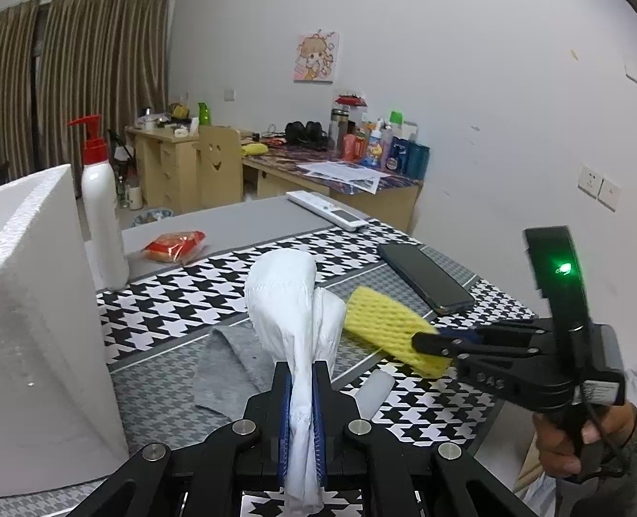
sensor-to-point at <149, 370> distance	0.20 m
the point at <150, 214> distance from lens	1.63 m
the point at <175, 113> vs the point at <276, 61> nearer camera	The point at <276, 61>
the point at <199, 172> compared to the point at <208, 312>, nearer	The point at <208, 312>
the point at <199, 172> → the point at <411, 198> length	0.96 m
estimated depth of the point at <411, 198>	1.15 m
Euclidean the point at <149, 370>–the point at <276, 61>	1.89 m
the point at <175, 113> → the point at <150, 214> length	1.43 m
